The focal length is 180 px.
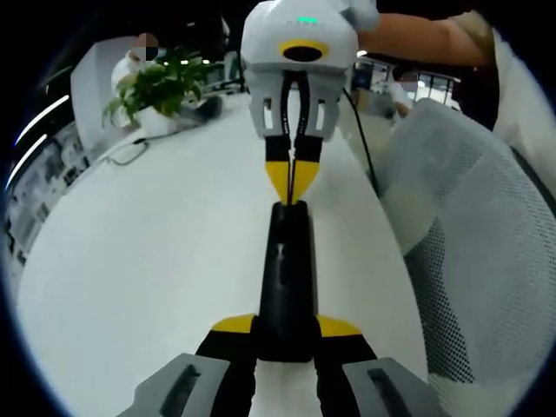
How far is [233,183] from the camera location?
25.8cm

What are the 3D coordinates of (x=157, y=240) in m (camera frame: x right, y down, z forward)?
(-0.159, 0.020, 0.187)

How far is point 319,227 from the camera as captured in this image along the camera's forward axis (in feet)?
0.65

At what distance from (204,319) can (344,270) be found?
0.13 m

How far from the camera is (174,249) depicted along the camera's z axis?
0.584 ft

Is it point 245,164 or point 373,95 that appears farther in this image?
point 373,95

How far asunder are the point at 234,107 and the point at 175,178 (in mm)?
565

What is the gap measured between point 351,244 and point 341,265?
2.8 centimetres

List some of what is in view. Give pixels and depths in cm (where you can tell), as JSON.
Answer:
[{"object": "grey mesh chair", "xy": [473, 234]}, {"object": "slim black plastic remote control", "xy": [285, 277], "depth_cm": 13.0}]

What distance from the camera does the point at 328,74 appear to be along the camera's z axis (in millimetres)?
113

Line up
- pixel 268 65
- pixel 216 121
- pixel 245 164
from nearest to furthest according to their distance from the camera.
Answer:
pixel 268 65 < pixel 245 164 < pixel 216 121

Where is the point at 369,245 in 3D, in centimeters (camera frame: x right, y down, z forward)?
(8.6, 2.3, 17.9)

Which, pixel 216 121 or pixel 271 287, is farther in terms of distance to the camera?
pixel 216 121

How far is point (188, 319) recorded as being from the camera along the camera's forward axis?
12.8 centimetres

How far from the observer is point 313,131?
0.478ft

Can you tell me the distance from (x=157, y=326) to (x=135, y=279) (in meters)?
0.07

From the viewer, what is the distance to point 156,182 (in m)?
0.28

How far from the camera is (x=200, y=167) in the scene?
0.980ft
